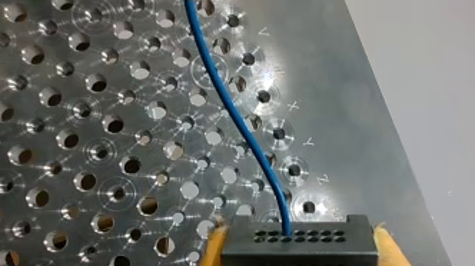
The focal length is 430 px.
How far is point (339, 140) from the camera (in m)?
0.223
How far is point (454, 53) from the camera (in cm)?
26.6
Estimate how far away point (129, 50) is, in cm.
20.0
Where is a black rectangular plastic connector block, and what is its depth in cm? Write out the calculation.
Location: (326, 256)
Endpoints: (222, 251), (375, 250)
Span in pixels = sqrt((375 - 222)^2 + (251 - 250)^2) = 153 px
Real span: about 3.8 cm
Distance = focal length * real span / span in pixels = 430 * 3.8 / 153 = 10.7 cm
